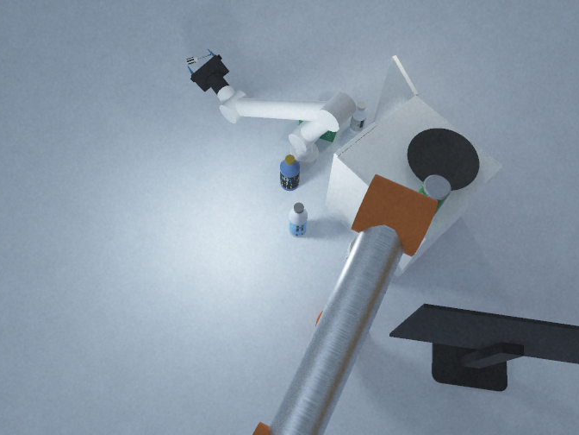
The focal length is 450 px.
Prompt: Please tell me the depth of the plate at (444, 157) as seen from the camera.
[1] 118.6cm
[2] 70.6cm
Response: 1

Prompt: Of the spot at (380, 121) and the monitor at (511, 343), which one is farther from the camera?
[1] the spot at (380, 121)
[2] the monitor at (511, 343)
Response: 1

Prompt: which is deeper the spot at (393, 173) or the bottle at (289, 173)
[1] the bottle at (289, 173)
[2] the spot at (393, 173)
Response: 1

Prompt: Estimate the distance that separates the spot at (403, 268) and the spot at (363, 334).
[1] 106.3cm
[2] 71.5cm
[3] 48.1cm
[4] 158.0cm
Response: 2

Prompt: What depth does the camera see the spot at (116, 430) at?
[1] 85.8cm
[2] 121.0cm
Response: 2

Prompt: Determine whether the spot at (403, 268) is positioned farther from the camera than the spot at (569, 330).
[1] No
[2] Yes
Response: 2

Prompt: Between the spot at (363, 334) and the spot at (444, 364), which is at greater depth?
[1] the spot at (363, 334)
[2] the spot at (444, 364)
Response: 2

